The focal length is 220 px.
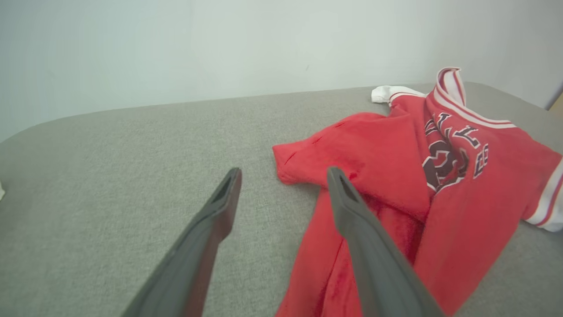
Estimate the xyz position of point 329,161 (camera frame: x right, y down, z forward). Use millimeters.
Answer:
(48, -6, 209)

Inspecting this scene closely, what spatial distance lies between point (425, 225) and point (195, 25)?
556 millimetres

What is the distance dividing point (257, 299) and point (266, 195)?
90 mm

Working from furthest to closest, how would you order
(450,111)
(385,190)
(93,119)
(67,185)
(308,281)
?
(93,119) > (450,111) > (67,185) > (385,190) > (308,281)

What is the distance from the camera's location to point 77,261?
0.538 feet

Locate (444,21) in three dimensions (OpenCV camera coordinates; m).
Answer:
(0.470, -0.419, 0.582)

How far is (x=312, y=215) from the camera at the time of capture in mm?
197

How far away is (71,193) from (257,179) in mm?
194

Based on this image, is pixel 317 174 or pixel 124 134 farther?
pixel 124 134

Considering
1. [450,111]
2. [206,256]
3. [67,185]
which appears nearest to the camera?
[206,256]

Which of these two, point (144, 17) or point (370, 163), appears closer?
point (370, 163)

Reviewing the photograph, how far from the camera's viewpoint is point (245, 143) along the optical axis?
27.1 centimetres

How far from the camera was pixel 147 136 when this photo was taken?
0.291m

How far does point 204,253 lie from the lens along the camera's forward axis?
6.8 cm

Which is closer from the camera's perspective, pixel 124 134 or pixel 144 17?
pixel 124 134

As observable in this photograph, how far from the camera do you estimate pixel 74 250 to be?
0.170m

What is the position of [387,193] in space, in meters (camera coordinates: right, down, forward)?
(0.091, 0.022, 0.180)

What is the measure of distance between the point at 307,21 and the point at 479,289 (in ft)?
1.903

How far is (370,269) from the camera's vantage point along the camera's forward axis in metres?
0.066

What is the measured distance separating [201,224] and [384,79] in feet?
2.407

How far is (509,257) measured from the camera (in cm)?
17.6

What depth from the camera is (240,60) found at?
52.7 centimetres

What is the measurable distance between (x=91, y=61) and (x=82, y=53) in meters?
0.021
